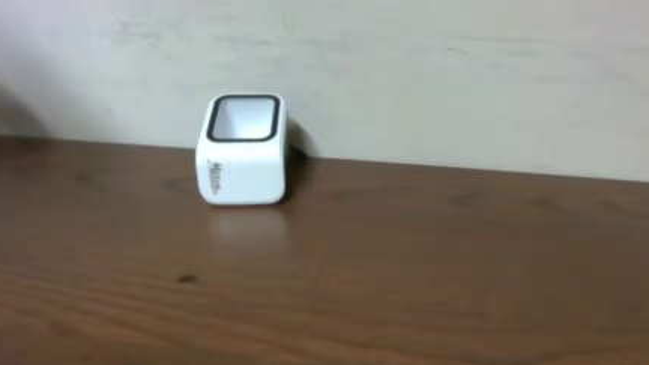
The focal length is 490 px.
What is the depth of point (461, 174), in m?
0.58
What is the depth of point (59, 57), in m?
0.60
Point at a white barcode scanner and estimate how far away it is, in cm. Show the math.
Location: (241, 149)
Edges: (196, 150), (286, 150)
Size in pixels = 286 - 196 = 90 px
Real size ~ 8.8 cm
Depth = focal length * real size / size in pixels = 490 * 8.8 / 90 = 47.9 cm
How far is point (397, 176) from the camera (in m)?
0.57
